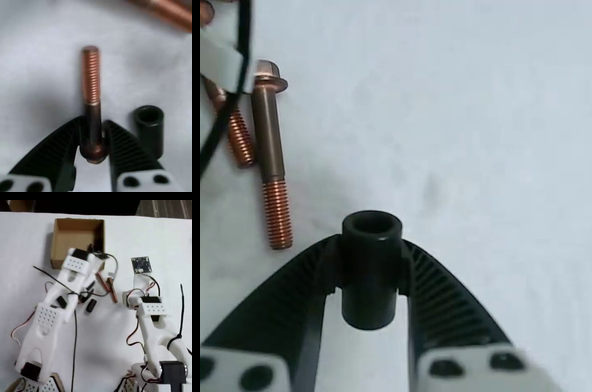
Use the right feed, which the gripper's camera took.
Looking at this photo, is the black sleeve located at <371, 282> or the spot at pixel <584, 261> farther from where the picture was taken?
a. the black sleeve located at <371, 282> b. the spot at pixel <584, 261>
b
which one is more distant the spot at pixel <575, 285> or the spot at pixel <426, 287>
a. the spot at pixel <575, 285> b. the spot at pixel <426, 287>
a
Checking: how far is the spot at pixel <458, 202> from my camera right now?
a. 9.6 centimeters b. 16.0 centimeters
b
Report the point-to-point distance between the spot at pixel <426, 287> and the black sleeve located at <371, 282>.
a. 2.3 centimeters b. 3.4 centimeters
a
